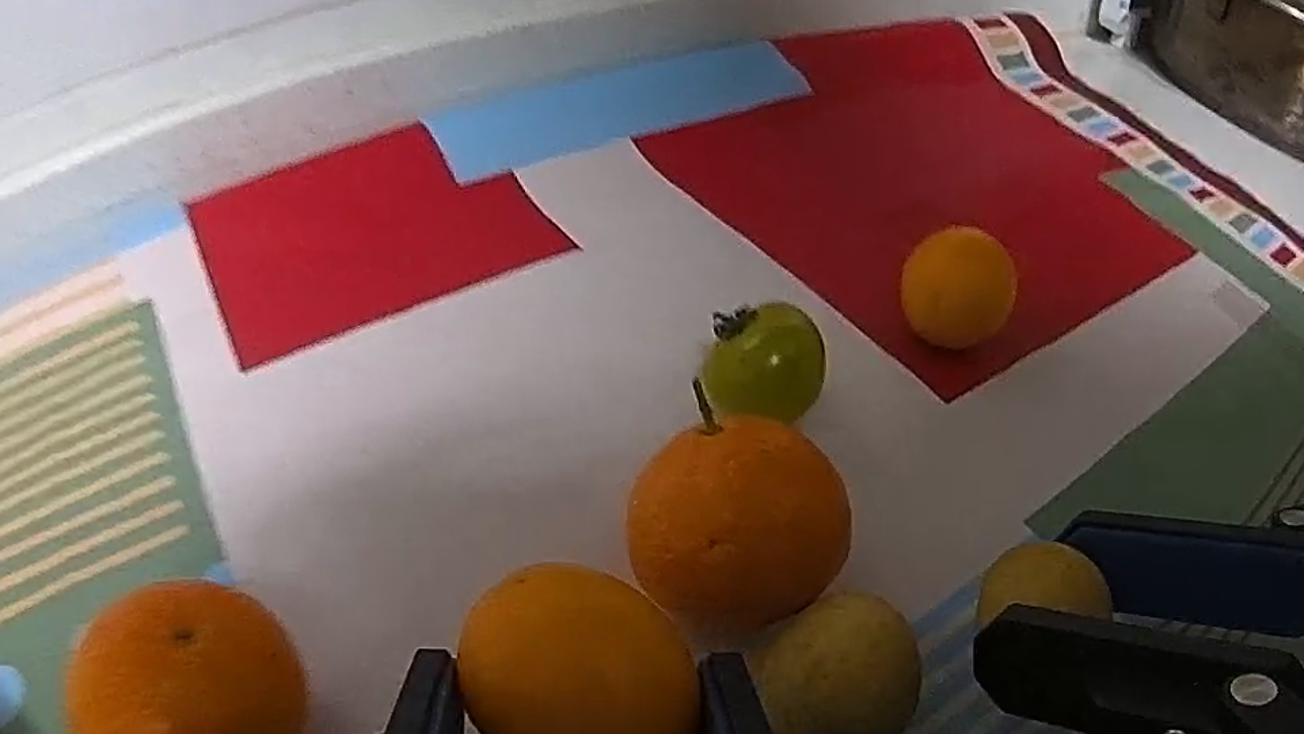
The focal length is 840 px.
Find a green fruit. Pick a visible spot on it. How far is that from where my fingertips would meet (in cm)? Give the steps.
Where the fingertips would meet: pixel (575, 680), depth ≈ 13.1 cm
Green fruit: pixel (763, 365), depth ≈ 17.9 cm
Forward = object depth - fingertip depth = 17.9 - 13.1 = 4.8 cm
Right of the fingertips ≈ 4.1 cm
Down from the fingertips ≈ -5.6 cm
Distance = sqrt(forward^2 + right^2 + down^2) = sqrt(4.8^2 + 4.1^2 + (-5.6)^2) = 8.4 cm
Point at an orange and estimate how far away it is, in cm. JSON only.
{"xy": [182, 683], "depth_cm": 11.5}
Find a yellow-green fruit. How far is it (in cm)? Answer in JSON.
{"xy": [839, 677], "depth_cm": 12.5}
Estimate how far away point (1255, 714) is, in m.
0.07
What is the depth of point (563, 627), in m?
0.11
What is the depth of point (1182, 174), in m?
0.30
